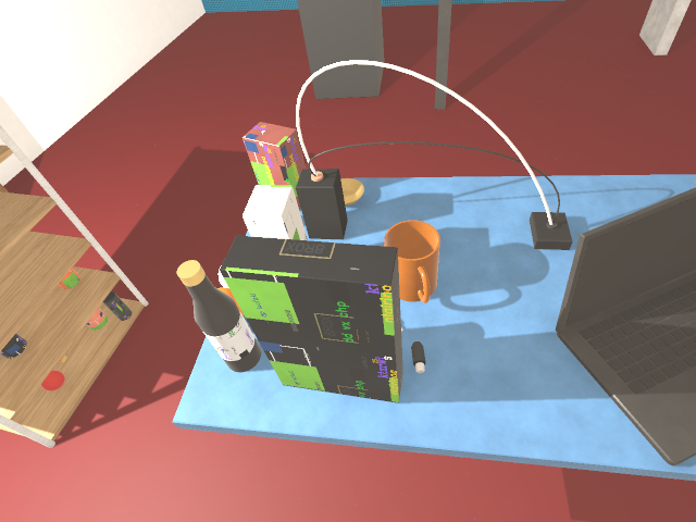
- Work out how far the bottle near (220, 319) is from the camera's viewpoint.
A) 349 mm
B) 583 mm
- B) 583 mm
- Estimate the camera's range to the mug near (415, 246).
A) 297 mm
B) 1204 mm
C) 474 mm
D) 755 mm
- D) 755 mm
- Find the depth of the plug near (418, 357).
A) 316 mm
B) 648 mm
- B) 648 mm
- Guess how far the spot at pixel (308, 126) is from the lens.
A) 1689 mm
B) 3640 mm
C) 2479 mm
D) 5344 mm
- C) 2479 mm
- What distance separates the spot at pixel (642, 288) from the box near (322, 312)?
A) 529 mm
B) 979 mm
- A) 529 mm
